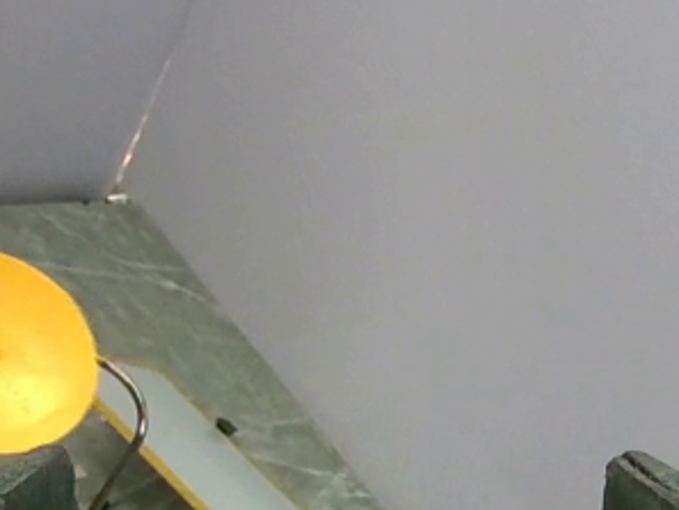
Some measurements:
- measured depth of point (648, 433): 69.8 cm
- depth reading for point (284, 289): 94.1 cm
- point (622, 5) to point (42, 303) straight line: 53.2 cm
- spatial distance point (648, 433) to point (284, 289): 40.3 cm
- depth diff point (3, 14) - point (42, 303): 53.0 cm
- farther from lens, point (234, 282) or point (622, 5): point (234, 282)
